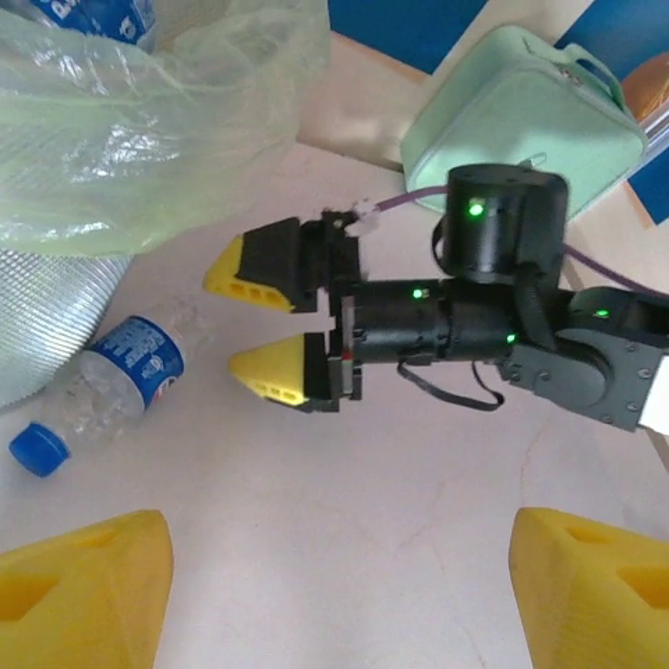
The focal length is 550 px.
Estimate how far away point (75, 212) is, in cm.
18.1
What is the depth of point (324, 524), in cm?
42.9
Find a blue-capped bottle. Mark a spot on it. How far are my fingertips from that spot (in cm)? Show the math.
Where the fingertips would meet: at (340, 537), depth ≈ 9.4 cm
Blue-capped bottle: at (121, 375), depth ≈ 34.7 cm
Ahead = object depth - fingertip depth = 34.7 - 9.4 = 25.3 cm
Right of the fingertips ≈ -13.4 cm
Down from the fingertips ≈ -0.8 cm
Total distance = √(ahead² + right² + down²) = √(25.3² + (-13.4)² + (-0.8)²) = 28.6 cm
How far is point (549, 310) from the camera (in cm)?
33.0
